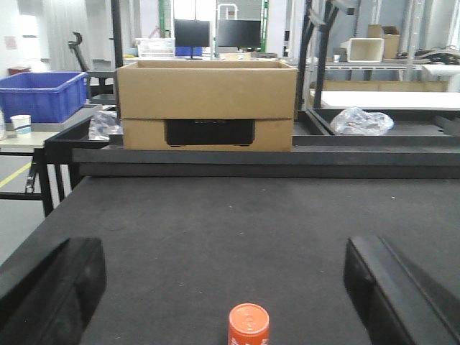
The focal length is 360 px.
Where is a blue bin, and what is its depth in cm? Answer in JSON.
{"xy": [43, 94], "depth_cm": 146.2}
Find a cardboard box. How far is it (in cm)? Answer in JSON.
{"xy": [207, 104], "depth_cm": 92.2}
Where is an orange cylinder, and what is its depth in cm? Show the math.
Position in the image: (249, 325)
Edges: (228, 324), (269, 324)
Size in the image = 269 - 228 = 41 px
Actual size: about 4.5 cm
Depth = focal length * actual size / size in the image = 360 * 4.5 / 41 = 39.5 cm
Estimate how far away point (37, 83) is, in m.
1.769
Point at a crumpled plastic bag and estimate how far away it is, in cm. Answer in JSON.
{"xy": [364, 119], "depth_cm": 168.9}
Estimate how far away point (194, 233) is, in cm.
71.4
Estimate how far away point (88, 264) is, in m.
0.093
